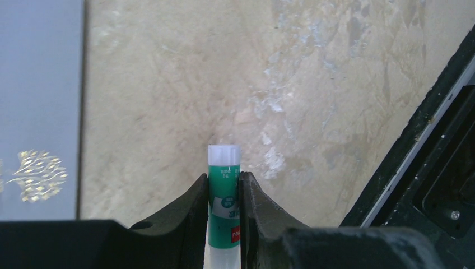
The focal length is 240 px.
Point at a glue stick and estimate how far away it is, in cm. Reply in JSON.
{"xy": [223, 153], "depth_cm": 13.6}
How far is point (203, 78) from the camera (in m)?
0.167
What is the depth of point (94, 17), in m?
0.146
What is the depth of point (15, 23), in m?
0.136
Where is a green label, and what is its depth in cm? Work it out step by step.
Location: (224, 231)
Endpoints: (224, 166), (224, 247)
Span in the image = 247 - 166 = 81 px
True span ~ 4.6 cm
Depth = focal length * true span / span in the image = 240 * 4.6 / 81 = 13.6 cm
